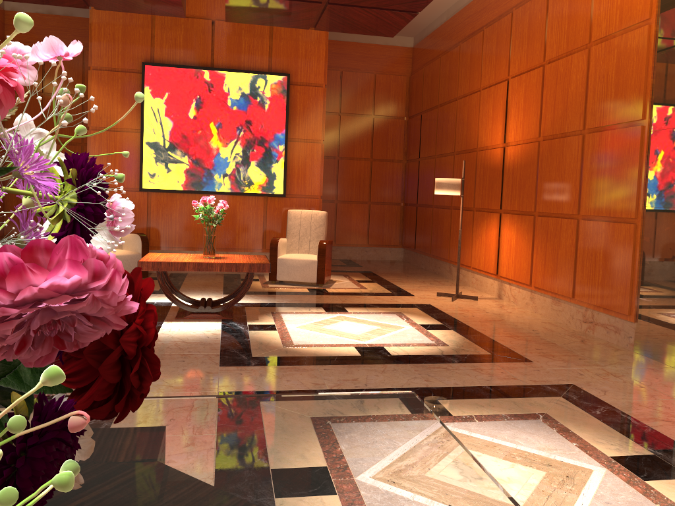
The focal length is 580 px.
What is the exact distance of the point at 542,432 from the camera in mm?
3014

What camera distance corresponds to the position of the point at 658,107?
458 centimetres

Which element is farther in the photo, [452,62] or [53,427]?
[452,62]

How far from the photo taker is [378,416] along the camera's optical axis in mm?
1151

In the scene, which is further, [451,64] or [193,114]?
[451,64]

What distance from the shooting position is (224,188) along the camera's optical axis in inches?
321

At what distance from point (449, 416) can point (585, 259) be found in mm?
2865

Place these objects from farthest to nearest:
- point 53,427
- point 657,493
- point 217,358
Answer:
1. point 217,358
2. point 657,493
3. point 53,427

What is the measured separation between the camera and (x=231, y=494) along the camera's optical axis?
0.83 metres

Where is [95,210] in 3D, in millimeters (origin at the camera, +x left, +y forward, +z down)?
(206, 498, -16)

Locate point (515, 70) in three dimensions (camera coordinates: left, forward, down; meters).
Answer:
(-2.08, 6.84, -1.87)

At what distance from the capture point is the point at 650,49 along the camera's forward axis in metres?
4.66

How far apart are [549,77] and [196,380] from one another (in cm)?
470

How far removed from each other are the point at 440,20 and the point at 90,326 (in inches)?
391

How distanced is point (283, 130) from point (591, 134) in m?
4.27

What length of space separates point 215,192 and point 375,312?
3.30 metres

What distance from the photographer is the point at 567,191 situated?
571 centimetres

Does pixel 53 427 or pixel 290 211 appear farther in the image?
pixel 290 211

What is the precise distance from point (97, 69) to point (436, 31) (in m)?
5.28

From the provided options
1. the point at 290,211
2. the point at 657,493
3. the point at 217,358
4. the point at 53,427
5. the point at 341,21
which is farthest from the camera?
the point at 290,211

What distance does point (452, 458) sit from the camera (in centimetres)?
98

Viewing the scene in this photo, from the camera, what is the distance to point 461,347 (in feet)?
15.4

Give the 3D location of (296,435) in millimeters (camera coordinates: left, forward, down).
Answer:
(74, 1046, 368)
